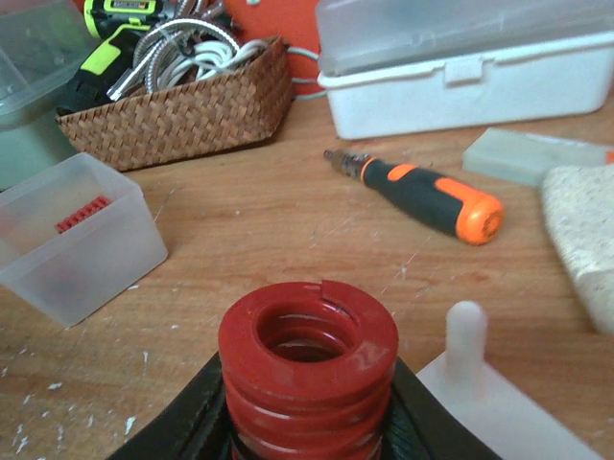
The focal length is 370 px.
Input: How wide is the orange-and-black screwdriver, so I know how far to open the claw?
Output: 33 mm
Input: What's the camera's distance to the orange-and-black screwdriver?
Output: 248 mm
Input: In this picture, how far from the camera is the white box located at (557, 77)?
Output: 320 mm
